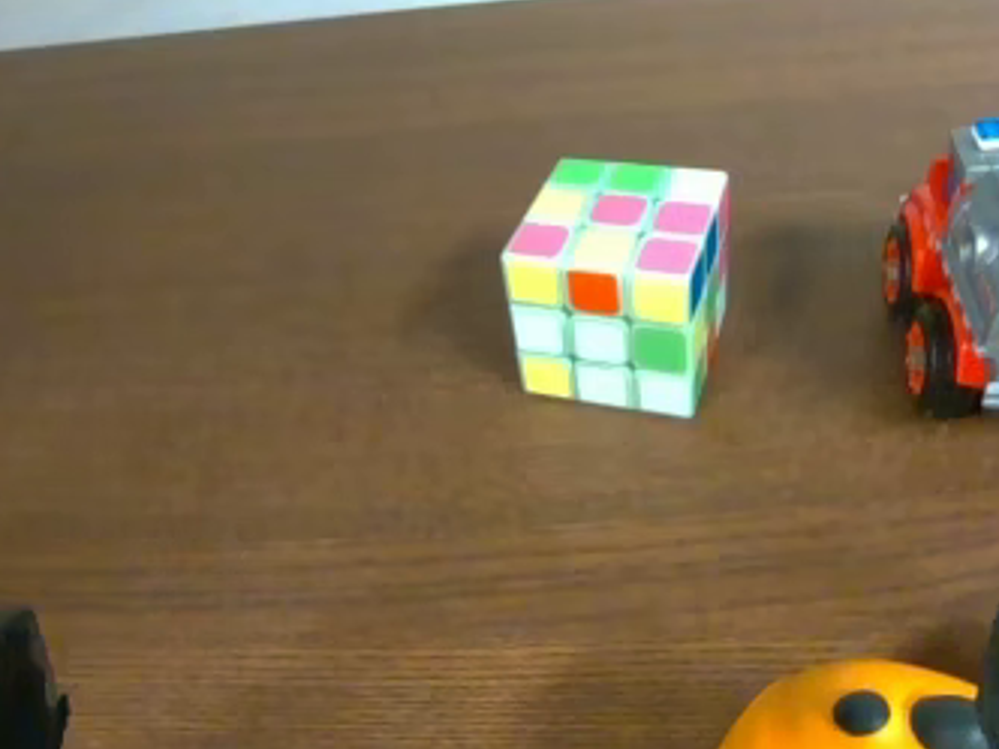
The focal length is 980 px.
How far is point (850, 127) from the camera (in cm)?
42.8
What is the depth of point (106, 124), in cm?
52.1
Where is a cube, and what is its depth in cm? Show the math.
Location: (618, 248)
Edges: (603, 403), (625, 164)
Span in pixels = sqrt((625 - 603)**2 + (403 - 164)**2) = 240 px
True span ~ 7.6 cm
Distance from the camera = focal length * true span / span in pixels = 980 * 7.6 / 240 = 31.0 cm
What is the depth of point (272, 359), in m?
0.352
